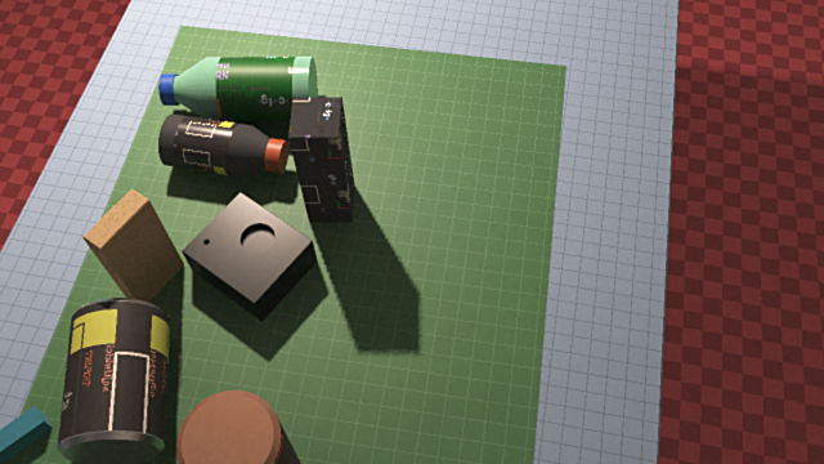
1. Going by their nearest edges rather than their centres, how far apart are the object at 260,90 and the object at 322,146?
Roughly 5.8cm
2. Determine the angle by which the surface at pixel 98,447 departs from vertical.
Roughly 0 degrees
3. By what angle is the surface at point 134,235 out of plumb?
Roughly 0 degrees
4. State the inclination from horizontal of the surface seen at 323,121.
Roughly 0 degrees
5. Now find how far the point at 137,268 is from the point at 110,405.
Roughly 12.3cm
